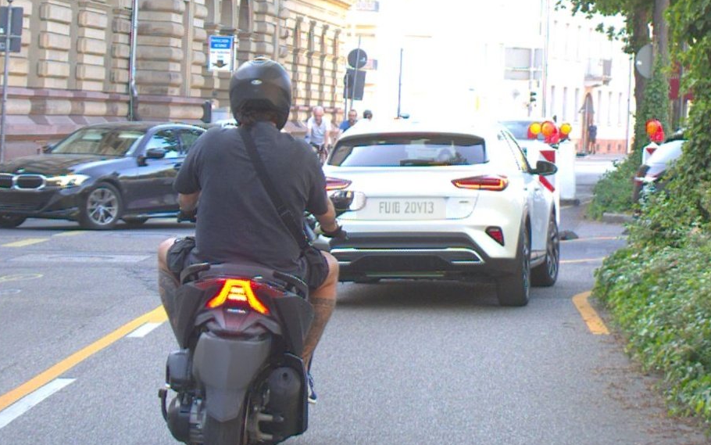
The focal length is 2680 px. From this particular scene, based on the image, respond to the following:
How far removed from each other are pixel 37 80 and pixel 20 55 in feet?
3.16

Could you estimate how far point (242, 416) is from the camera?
33.2ft

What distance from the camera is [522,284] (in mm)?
20767

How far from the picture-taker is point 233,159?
34.9ft

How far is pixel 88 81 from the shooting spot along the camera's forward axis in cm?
5254

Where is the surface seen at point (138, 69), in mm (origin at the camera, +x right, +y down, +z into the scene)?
(-4692, -3281, 57815)

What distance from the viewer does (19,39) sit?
156 feet

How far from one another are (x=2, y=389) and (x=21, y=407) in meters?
0.95

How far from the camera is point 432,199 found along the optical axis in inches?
799

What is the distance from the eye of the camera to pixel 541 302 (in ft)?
68.2

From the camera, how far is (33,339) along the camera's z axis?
18.2m

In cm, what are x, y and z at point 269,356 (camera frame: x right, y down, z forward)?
(-32, 50, 1010)

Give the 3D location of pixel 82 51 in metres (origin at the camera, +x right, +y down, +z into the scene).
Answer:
(-5.32, -3.32, 52.03)

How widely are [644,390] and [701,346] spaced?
584 millimetres

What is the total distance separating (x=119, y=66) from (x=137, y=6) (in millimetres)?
2863

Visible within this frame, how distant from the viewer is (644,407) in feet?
46.0
